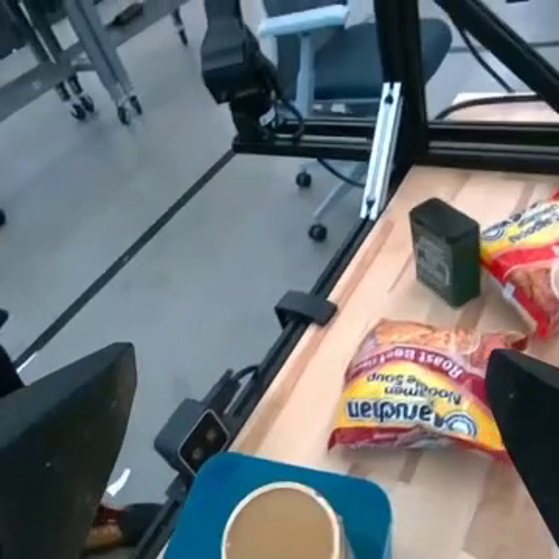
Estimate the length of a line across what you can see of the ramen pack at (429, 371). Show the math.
Real size ≈ 8.7 cm
Edges: (421, 446), (434, 327)
Size in pixels = √((434 − 421)² + (446 − 327)²) = 120 px
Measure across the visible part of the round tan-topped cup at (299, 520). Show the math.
Real size ≈ 5.6 cm
Edges: (229, 520), (339, 520)
Size in pixels = 339 − 229 = 110 px
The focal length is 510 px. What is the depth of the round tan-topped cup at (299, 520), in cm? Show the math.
Distance from the camera = focal length × real size / size in pixels = 510 × 5.6 / 110 = 26.0 cm
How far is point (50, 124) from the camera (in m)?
3.55
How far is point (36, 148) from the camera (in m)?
3.30
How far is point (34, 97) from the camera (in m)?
3.08
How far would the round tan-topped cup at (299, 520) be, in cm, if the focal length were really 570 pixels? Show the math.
Distance from the camera = focal length × real size / size in pixels = 570 × 5.6 / 110 = 29.0 cm
